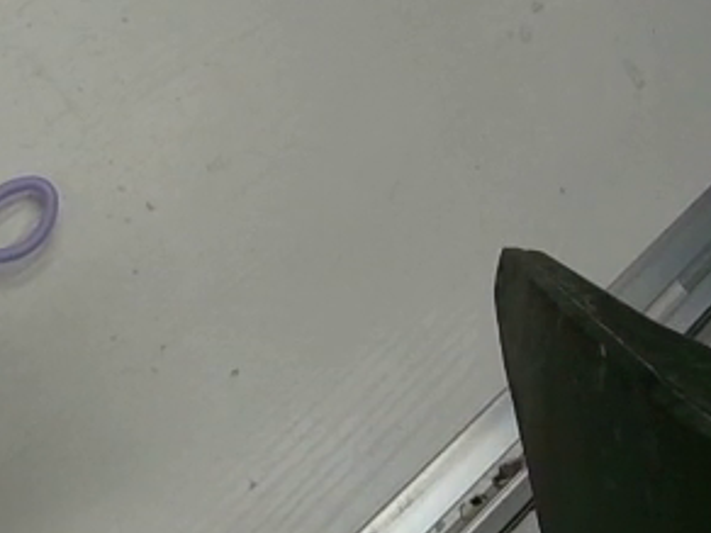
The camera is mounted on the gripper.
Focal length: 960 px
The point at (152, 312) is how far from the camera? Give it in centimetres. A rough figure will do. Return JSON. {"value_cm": 33}
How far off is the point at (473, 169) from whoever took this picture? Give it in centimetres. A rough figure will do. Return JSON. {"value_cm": 39}
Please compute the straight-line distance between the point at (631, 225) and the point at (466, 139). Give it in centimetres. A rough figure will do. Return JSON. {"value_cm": 8}
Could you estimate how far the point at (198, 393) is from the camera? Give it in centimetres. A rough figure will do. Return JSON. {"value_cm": 33}
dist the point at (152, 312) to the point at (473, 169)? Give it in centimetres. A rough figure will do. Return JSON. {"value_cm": 14}
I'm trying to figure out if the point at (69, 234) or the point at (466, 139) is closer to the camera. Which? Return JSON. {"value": "point at (69, 234)"}
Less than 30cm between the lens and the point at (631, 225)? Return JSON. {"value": false}
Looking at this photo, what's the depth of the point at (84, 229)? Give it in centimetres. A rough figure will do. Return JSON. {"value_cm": 33}
